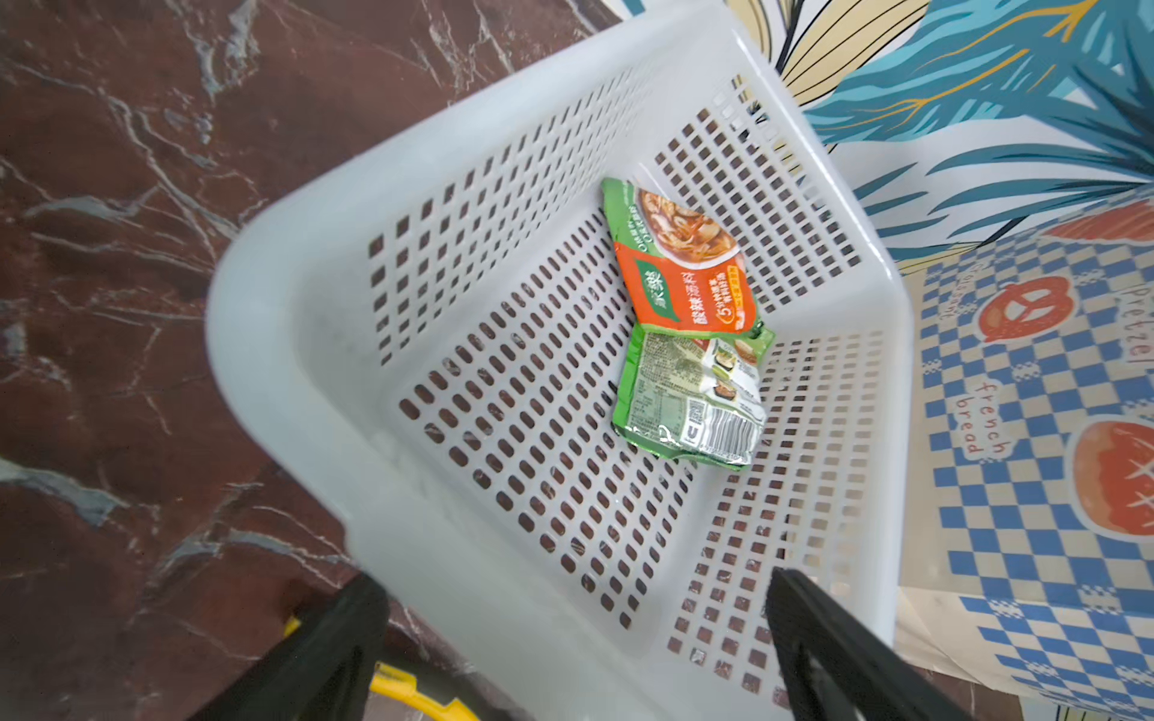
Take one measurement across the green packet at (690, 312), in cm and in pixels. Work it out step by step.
Real span ≈ 18.3 cm
Edge pixels: (686, 209), (697, 459)
Span in the image = √((697 - 686)² + (459 - 209)²) = 250 px
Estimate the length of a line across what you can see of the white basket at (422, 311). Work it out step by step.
Real span ≈ 25.0 cm
Edge pixels: (428, 120), (781, 684)
Span in the image = √((781 - 428)² + (684 - 120)²) = 665 px
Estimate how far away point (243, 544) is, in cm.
15.2
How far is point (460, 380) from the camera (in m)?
0.207
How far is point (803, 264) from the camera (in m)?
0.333
